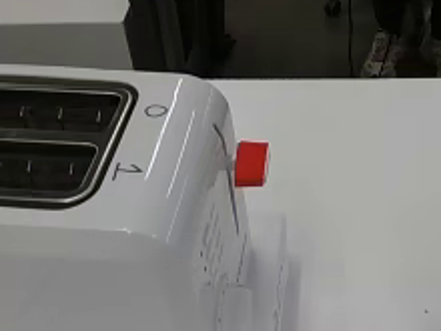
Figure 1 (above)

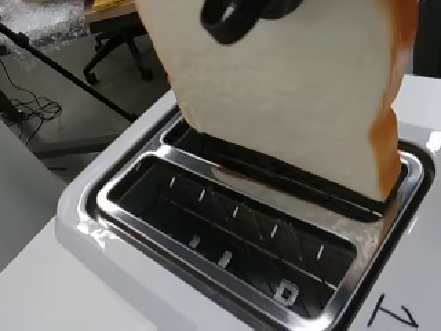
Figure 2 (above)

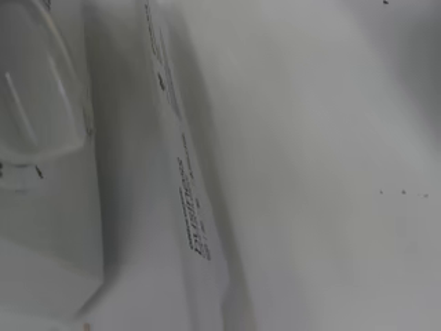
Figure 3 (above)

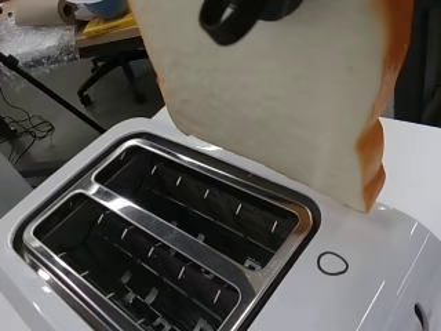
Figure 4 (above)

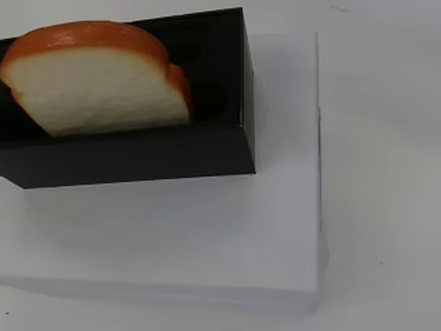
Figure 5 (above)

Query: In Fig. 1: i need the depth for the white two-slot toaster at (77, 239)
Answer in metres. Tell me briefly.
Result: Maybe 0.31 m.
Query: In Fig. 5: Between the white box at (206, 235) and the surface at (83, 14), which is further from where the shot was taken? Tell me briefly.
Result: Farther: the surface at (83, 14)
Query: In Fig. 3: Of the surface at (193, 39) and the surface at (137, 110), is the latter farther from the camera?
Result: No.
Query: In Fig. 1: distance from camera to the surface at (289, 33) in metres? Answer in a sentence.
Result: I'd estimate 2.42 m.
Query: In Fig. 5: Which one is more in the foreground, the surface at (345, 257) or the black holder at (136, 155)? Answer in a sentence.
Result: The black holder at (136, 155) is closer to the camera.
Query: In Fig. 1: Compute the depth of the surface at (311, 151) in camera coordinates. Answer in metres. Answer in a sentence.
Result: Its depth is about 0.67 m.
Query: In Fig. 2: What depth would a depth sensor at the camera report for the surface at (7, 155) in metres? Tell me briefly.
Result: About 1.36 m from the camera.
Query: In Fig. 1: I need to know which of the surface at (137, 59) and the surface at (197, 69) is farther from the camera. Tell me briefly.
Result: The surface at (197, 69), by depth.
